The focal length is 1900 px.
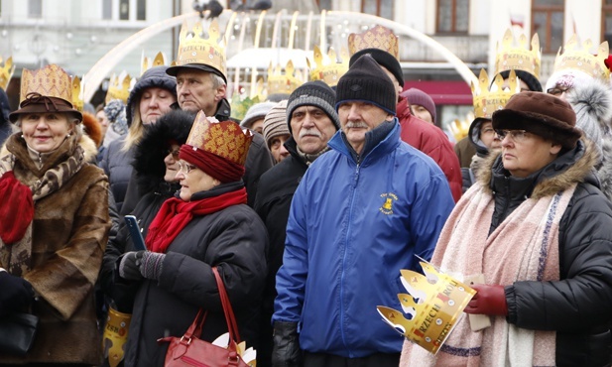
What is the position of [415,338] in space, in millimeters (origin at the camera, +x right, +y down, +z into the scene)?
(400, 569, 6980)

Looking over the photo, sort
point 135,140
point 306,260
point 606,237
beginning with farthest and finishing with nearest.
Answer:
1. point 135,140
2. point 306,260
3. point 606,237

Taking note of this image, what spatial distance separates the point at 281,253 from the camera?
9.06m

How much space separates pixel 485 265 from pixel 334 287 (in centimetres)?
84

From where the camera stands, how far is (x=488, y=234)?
7272 millimetres

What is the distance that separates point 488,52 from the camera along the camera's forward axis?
4452 cm

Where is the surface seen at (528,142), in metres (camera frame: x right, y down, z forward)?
(0.84, -0.16, 7.20)

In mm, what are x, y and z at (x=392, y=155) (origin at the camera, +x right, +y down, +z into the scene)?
(365, -119, 8043)

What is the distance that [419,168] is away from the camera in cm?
792

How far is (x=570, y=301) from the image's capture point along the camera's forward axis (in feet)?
22.3

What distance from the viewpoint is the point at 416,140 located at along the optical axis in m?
9.97

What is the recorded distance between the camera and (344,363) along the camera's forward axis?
25.6ft

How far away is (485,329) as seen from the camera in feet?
23.4

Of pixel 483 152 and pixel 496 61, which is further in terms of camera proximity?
pixel 496 61

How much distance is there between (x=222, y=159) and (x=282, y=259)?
0.61 meters

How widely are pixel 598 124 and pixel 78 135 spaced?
261 cm

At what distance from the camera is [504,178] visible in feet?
24.0

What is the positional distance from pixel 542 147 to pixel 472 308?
0.71 m

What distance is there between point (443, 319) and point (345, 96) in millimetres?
1613

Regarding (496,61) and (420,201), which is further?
(496,61)

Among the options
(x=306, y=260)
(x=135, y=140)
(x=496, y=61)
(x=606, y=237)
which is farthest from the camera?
(x=496, y=61)

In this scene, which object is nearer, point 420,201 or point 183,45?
point 420,201

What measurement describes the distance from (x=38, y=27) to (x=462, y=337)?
39.3 m
